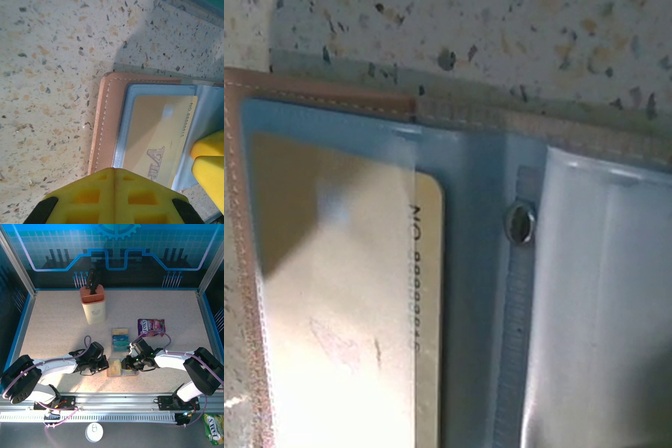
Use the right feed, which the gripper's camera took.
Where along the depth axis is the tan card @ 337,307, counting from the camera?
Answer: About 4.4 inches.
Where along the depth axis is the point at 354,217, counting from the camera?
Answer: About 4.0 inches.
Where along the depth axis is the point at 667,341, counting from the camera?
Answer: About 2.7 inches.
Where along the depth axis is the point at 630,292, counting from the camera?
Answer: About 2.8 inches.
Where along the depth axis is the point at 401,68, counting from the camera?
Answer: About 4.0 inches.
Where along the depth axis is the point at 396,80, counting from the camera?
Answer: About 4.1 inches.
